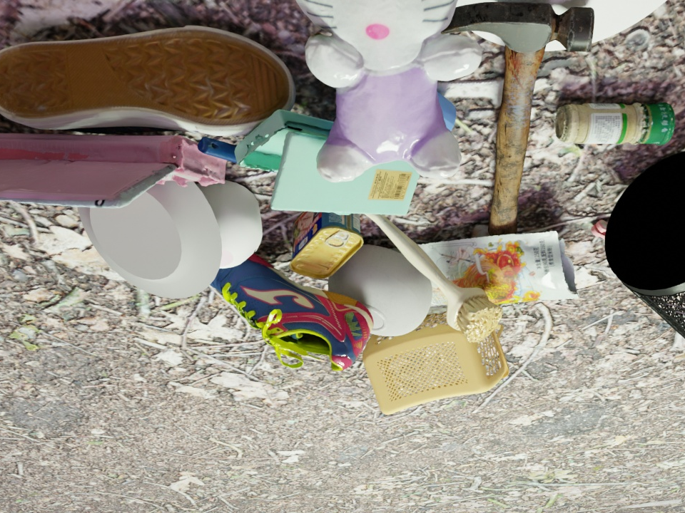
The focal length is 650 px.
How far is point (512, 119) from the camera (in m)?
0.63
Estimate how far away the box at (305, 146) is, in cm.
59.7
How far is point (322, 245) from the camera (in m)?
0.71
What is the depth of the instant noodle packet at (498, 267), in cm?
82.5
